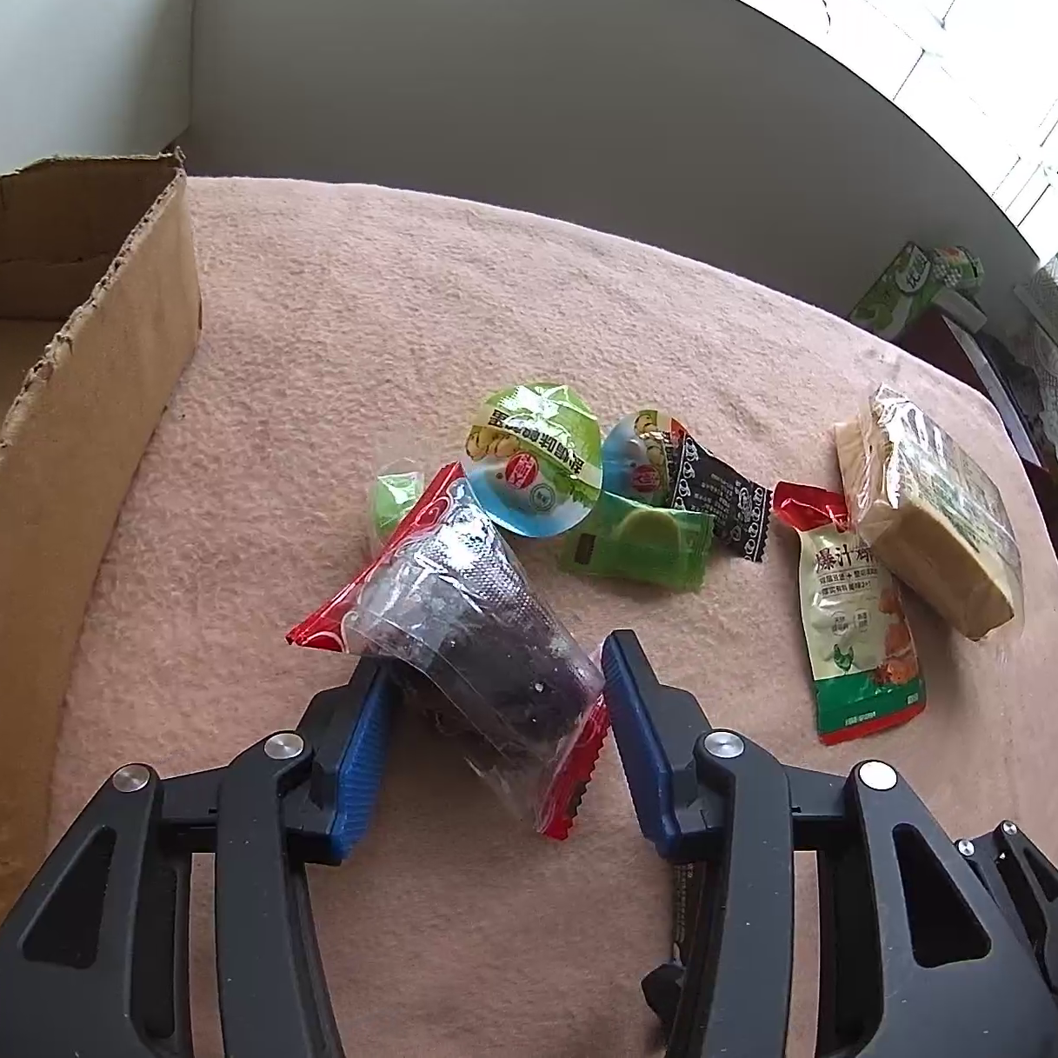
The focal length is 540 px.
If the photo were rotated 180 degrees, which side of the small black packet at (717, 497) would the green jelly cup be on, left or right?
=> right
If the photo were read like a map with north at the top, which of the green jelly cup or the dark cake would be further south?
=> the dark cake
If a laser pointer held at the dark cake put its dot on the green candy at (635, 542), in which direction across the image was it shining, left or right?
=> right
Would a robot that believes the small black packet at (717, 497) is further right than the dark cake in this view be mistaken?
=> no
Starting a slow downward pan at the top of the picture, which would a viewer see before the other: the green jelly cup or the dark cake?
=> the green jelly cup
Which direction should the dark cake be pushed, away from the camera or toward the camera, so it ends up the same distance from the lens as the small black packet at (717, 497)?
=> away from the camera
